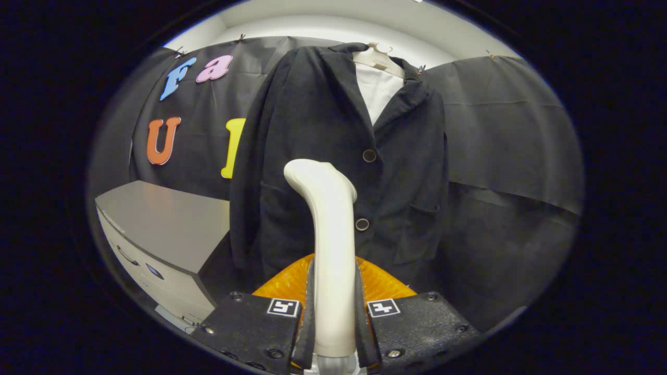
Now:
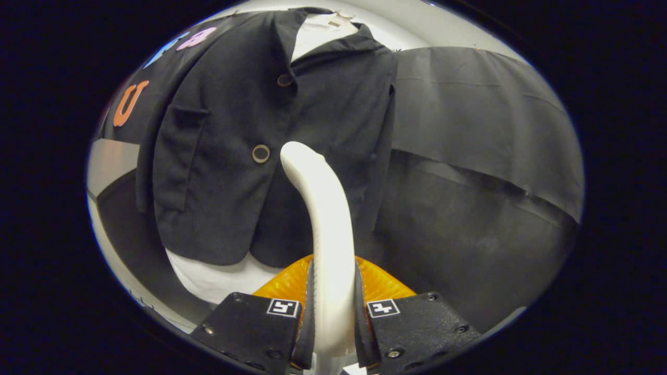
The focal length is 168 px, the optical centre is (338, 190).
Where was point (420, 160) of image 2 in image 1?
[469, 188]
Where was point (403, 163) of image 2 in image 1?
[454, 193]
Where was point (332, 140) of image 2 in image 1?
[414, 201]
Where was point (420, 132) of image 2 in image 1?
[467, 162]
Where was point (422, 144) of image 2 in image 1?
[471, 173]
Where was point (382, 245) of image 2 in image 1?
[441, 264]
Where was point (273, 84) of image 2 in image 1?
[362, 159]
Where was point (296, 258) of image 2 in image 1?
hidden
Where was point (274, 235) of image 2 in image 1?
hidden
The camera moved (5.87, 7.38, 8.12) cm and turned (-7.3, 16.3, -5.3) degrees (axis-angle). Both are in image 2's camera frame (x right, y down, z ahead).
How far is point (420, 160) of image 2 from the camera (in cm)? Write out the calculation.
In image 1: (469, 188)
Lens distortion: too large to triangulate
Estimated depth ~ 47.9 cm
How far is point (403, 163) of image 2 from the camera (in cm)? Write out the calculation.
In image 1: (454, 193)
Lens distortion: too large to triangulate
Estimated depth ~ 53.3 cm
